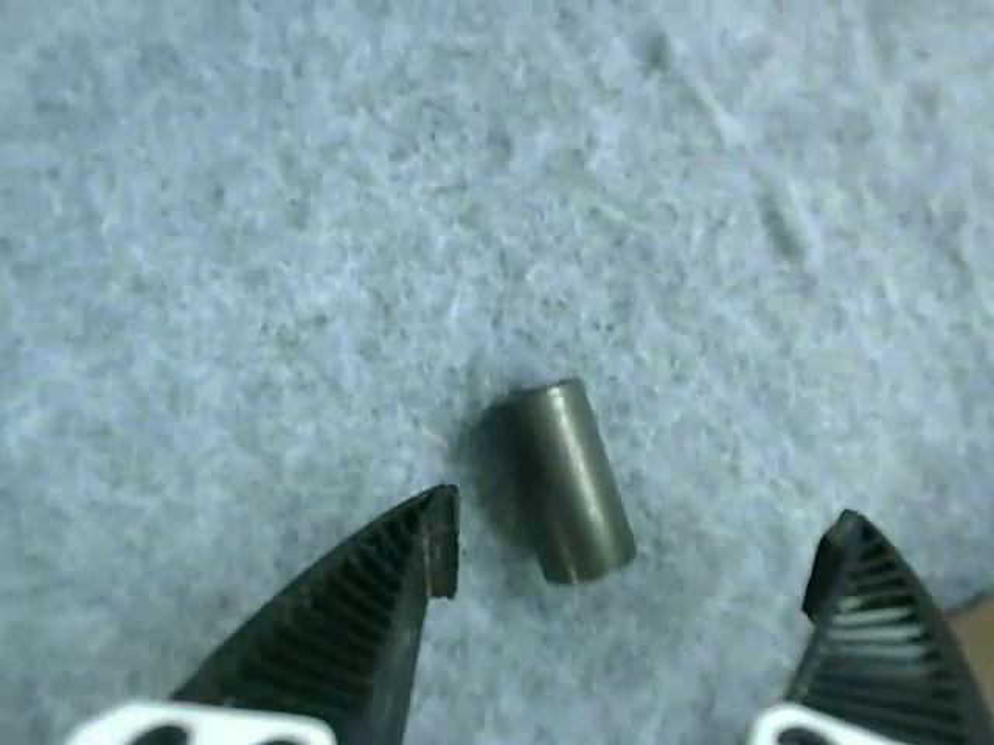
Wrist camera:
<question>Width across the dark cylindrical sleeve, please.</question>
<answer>0.6in</answer>
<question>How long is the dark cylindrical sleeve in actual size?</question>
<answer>1.3in</answer>
